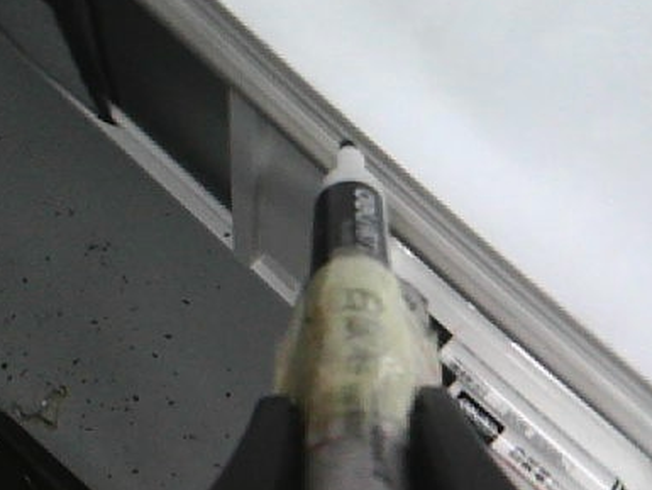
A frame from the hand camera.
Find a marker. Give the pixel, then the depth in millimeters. x=346, y=265, 134 mm
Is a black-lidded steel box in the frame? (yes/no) no
